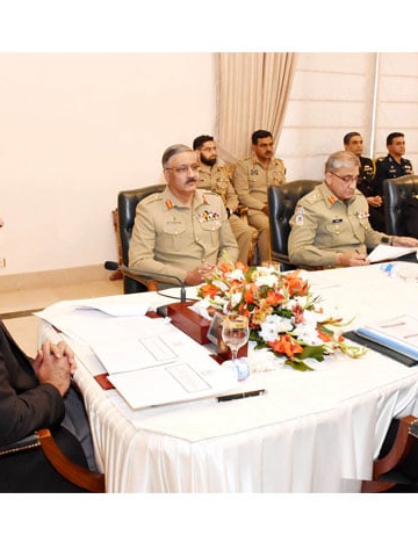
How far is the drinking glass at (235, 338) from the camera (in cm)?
178.2
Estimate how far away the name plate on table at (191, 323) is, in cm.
210.9
